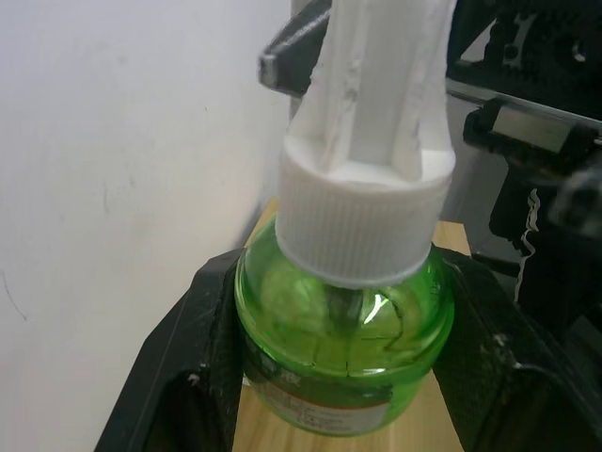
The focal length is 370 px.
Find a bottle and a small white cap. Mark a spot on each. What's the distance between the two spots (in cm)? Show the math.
Bottle: at (345, 303), depth ~ 6.1 cm
Small white cap: at (367, 167), depth ~ 5.5 cm
Offset across the image ~ 2.2 cm
Depth offset = 6.1 - 5.5 = 0.6 cm
Straight-line distance = sqrt(offset across the image**2 + depth offset**2) = sqrt(2.2**2 + 0.6**2) = 2.3 cm
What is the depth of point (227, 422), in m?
0.063
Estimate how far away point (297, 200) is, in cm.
5.7
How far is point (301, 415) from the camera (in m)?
0.070
